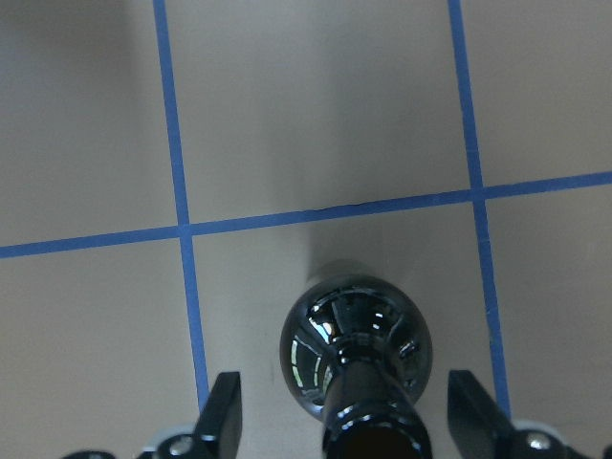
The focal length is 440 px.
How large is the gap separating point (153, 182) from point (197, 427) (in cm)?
28.6

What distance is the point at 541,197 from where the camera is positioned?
354 mm

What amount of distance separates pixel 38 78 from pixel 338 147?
0.261m

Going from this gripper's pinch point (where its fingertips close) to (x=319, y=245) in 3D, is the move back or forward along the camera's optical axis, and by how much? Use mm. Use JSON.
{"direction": "forward", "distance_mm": 202}

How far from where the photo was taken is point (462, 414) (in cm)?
13.8

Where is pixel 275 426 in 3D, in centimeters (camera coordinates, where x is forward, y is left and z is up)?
(36.2, 2.8, -16.3)

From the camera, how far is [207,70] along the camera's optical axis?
36.8cm

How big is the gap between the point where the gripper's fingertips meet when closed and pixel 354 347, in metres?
0.017

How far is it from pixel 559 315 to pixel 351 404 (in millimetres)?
302

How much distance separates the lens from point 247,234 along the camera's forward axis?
14.38 inches

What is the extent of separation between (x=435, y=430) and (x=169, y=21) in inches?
15.82

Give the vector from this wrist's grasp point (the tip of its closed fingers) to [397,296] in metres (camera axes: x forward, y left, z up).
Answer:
(0.042, -0.028, 0.027)

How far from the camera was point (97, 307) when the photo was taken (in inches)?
14.60

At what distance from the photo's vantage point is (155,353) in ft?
1.208

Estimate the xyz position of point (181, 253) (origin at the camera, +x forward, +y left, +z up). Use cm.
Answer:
(36.8, 10.7, -2.1)

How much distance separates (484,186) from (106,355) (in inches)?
13.43

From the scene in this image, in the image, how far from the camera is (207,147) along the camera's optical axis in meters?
0.367

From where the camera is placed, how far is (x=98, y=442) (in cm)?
37.0

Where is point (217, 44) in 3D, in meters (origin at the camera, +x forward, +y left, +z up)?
(0.367, 0.077, 0.153)

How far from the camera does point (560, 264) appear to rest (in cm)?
35.3

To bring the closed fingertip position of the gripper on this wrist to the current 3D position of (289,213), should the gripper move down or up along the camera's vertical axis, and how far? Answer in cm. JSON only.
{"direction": "up", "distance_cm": 7.1}

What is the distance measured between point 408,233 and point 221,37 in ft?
0.735
